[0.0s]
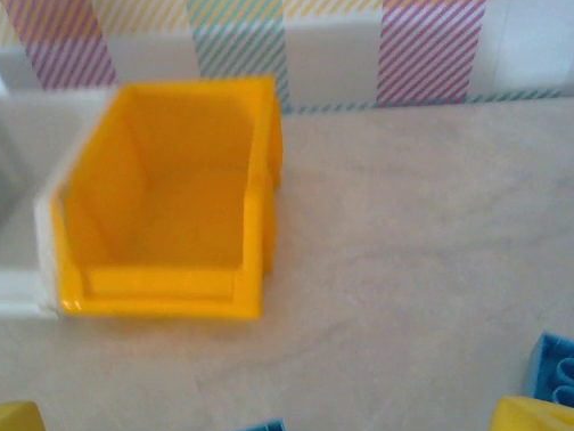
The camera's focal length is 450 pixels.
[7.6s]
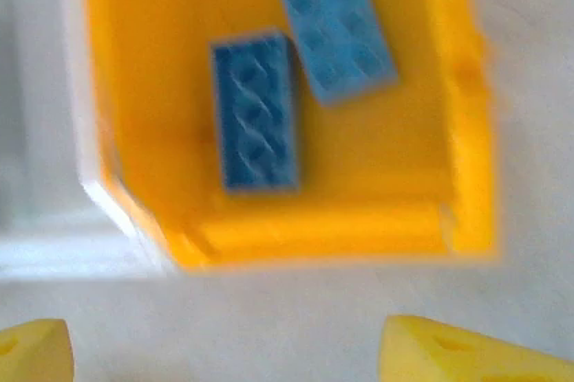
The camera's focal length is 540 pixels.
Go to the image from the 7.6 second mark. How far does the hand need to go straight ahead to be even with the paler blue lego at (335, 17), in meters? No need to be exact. 0.14 metres
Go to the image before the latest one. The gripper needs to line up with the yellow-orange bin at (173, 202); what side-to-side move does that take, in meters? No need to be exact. 0.07 metres left
